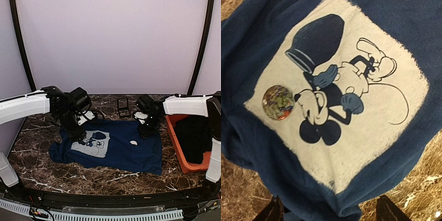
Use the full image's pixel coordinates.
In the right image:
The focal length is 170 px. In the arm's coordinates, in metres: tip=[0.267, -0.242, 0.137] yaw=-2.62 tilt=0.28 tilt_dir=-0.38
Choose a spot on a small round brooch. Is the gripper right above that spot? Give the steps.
Small round brooch: at (278, 102)
Going straight down, the gripper lands at: (344, 149)
Error right in the picture ≈ -0.085 m
Error up in the picture ≈ 0.047 m
Picture right, in the arm's axes = (cos(yaw), sin(yaw)) = (cos(-2.62), sin(-2.62)) = (-0.867, -0.498)
Picture up, in the arm's axes = (-sin(yaw), cos(yaw)) = (0.498, -0.867)
Move = error right × picture right + error up × picture up = -0.085 × (-0.867, -0.498) + 0.047 × (0.498, -0.867) = (0.097, 0.002) m
Goal = tip + move = (0.267, -0.242) + (0.097, 0.002) = (0.364, -0.240) m
Distance to move = √(0.097² + 0.002²) = 0.097 m
Lined up (within 0.02 m)? 0.097 ≥ 0.02, so no
